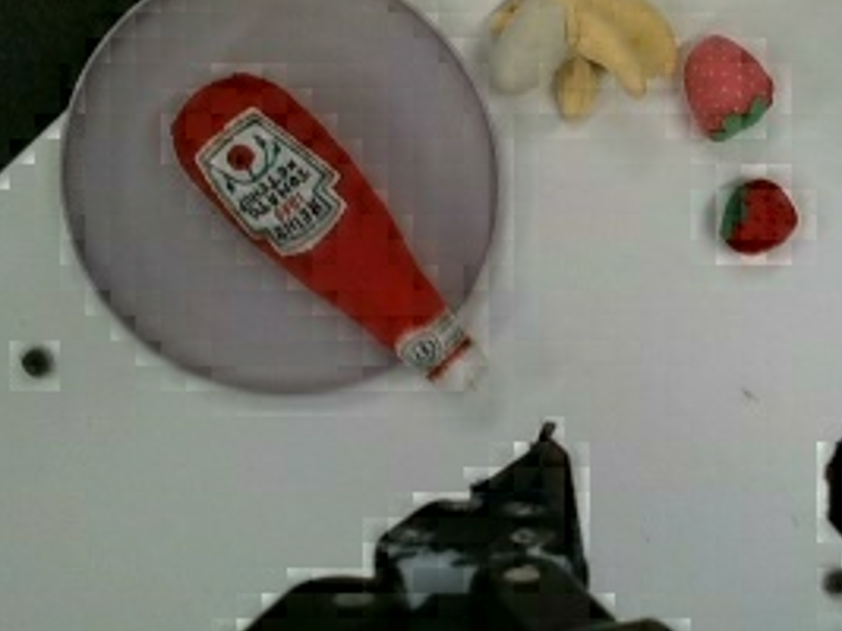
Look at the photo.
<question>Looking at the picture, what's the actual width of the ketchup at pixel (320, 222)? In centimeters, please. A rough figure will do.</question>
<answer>6 centimeters</answer>
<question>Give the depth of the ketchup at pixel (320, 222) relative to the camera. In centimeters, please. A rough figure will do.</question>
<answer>50 centimeters</answer>
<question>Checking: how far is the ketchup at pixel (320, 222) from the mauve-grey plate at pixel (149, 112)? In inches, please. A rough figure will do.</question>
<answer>4 inches</answer>
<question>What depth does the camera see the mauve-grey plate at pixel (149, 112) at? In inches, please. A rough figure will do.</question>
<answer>20 inches</answer>
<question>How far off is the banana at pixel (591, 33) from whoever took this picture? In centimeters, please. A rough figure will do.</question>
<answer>52 centimeters</answer>
